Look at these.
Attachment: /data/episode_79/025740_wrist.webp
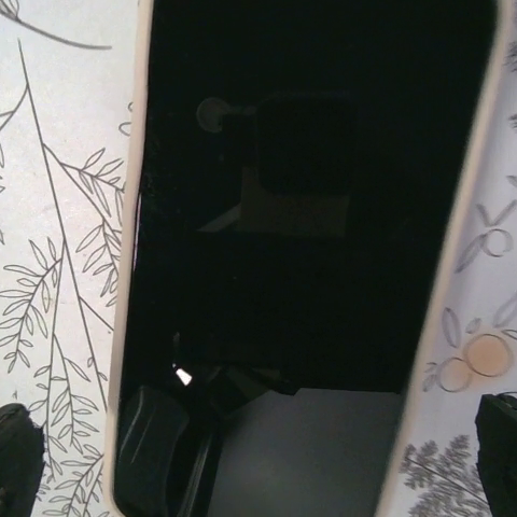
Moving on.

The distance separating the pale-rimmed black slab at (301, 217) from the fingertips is 0.050 meters.
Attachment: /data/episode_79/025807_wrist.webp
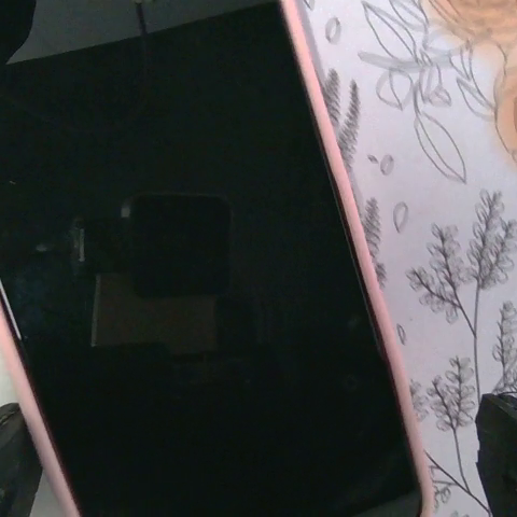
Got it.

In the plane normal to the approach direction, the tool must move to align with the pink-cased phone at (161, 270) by 0.022 meters to the left and 0.027 meters up.
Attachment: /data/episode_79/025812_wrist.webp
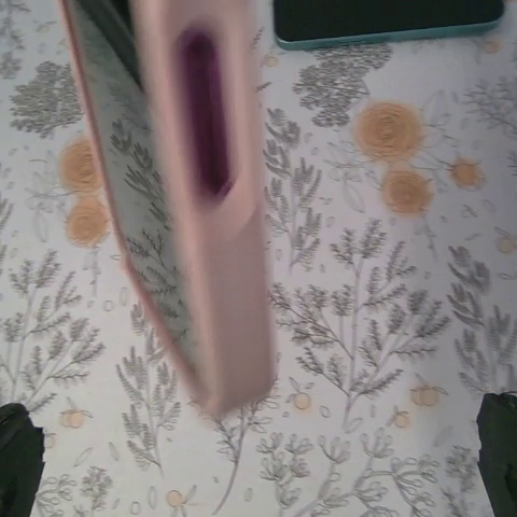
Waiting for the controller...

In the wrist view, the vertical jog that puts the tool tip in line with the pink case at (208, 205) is 0.054 meters up.
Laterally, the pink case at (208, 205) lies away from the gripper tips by 0.006 meters to the left.
